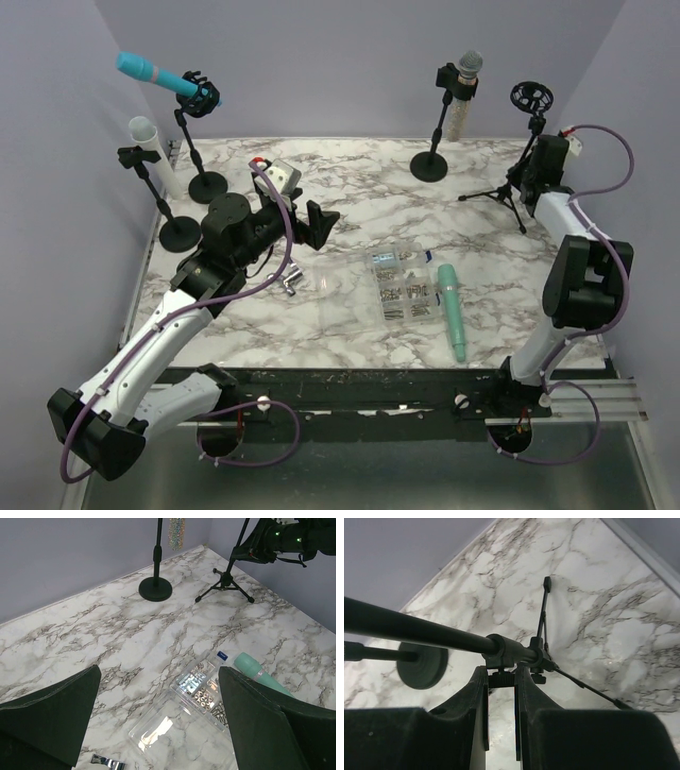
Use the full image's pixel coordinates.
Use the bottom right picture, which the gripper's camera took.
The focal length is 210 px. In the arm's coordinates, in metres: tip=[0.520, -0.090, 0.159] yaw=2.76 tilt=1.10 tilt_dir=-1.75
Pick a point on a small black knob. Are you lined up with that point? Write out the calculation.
Small black knob: at (501, 677)
Where the gripper would land if lowered vertically: (536, 676)
Error right in the image ≈ 0.004 m
Error up in the image ≈ -0.004 m
Image right, in the arm's axes = (cos(yaw), sin(yaw)) = (cos(2.76), sin(2.76)) = (-0.928, 0.372)
Image up, in the arm's axes = (-sin(yaw), cos(yaw)) = (-0.372, -0.928)
Move = error right * image right + error up * image up = 0.004 * (-0.928, 0.372) + (-0.004) * (-0.372, -0.928) = (-0.002, 0.005) m
New position = tip + move = (0.520, -0.090) + (-0.002, 0.005) = (0.518, -0.085) m
Distance to move = sqrt((-0.002)^2 + 0.005^2) = 0.005 m
Lined up (within 0.02 m)? 0.005 < 0.02, so yes
